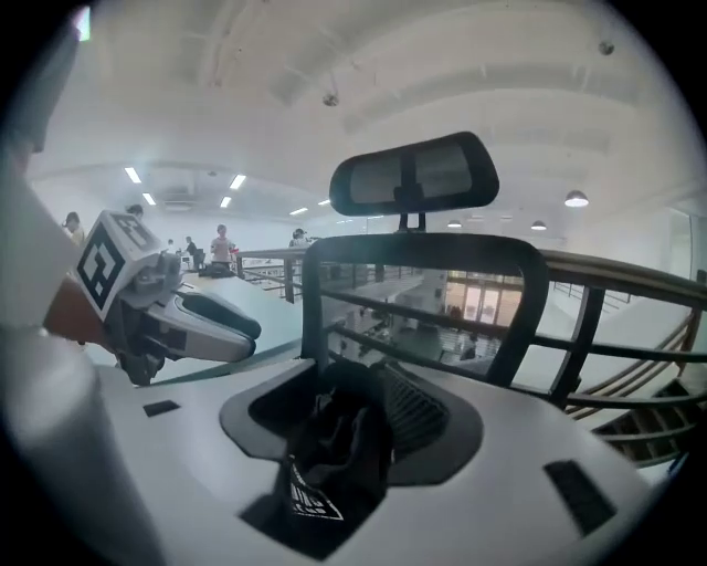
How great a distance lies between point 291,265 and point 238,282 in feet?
1.891

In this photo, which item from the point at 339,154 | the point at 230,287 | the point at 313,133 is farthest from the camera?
the point at 339,154

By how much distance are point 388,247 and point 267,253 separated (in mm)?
1190

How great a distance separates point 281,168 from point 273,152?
0.323 meters

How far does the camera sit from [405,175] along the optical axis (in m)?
0.337

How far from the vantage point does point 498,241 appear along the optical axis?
9.46 inches

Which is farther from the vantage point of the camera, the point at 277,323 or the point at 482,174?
the point at 277,323

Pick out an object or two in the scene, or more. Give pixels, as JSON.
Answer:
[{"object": "bag", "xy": [331, 442]}]

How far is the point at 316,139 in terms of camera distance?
2568mm

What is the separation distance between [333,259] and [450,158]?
354 millimetres

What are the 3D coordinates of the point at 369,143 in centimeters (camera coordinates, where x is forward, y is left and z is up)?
(303.4, -33.1, 301.4)

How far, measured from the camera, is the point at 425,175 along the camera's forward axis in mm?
309

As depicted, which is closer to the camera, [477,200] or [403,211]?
[477,200]

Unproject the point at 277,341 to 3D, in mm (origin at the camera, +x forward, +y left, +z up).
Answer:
(438, 218, -171)

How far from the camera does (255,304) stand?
28.94 inches

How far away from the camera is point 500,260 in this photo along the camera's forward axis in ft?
0.776

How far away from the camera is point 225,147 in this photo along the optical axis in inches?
65.28

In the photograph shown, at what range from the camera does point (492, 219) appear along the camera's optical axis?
170.76 inches
